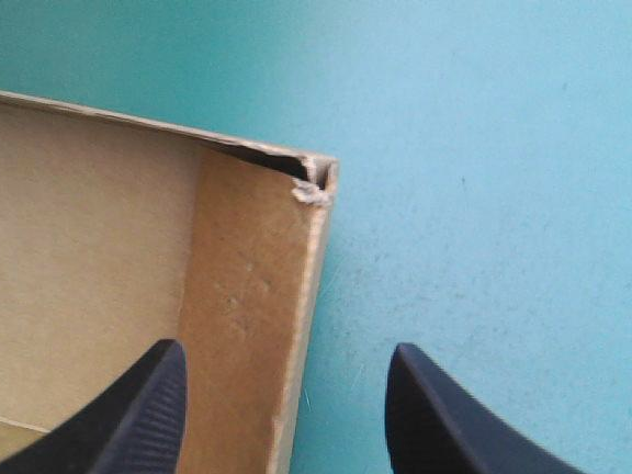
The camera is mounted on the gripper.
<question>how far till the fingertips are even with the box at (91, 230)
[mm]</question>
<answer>~192 mm.</answer>
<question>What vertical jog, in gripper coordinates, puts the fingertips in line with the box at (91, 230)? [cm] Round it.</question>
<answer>Down: 3 cm.</answer>
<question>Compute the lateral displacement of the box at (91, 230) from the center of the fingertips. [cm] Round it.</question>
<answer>Left: 11 cm.</answer>
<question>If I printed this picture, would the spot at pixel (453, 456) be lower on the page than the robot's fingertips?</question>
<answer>Yes.</answer>
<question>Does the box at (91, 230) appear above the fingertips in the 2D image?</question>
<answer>Yes.</answer>
